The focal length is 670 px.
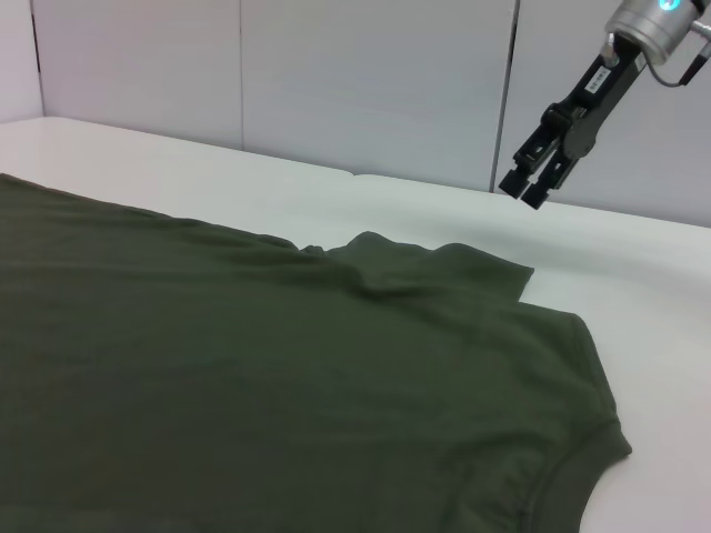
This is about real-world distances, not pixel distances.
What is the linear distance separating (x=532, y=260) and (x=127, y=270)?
37.8 cm

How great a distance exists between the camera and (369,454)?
36.8 cm

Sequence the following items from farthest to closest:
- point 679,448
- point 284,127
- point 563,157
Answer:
point 284,127, point 563,157, point 679,448

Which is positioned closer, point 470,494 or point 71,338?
point 470,494

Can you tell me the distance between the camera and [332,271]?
0.589m

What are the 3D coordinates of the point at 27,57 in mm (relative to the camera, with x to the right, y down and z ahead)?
(-510, -342, 1089)

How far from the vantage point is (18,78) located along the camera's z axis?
42.70 inches

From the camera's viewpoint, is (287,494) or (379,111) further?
(379,111)

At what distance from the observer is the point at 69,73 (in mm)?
1099

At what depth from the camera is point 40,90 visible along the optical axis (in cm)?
112.5

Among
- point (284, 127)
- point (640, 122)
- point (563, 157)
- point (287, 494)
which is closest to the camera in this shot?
point (287, 494)

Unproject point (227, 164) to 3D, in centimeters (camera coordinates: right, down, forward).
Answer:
(-16.8, -14.9, 94.5)

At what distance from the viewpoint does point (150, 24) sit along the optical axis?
39.70 inches

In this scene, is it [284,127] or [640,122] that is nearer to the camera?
[640,122]

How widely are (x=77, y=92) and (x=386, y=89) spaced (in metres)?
0.536

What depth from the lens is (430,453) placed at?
0.371 meters

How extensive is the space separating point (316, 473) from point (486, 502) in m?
0.087

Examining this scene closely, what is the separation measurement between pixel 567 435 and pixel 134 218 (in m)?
0.491

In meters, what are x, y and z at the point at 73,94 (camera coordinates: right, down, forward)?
(-0.445, -0.287, 1.111)

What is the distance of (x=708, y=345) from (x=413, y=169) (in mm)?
480

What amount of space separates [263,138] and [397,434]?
0.696 m

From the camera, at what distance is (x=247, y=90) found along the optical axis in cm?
98.3

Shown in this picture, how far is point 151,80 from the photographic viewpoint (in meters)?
1.043
